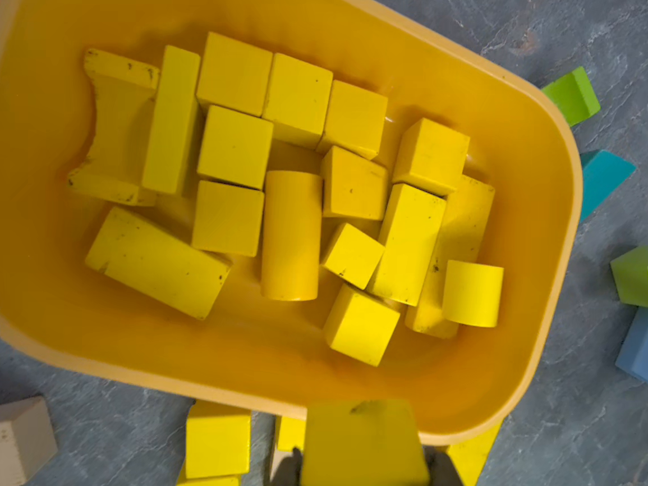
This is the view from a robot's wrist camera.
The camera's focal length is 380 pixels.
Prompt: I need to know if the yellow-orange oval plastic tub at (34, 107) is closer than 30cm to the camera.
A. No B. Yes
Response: B

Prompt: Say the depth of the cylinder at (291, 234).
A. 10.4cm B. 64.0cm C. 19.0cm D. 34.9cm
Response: C

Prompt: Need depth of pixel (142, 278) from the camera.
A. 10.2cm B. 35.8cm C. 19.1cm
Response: C

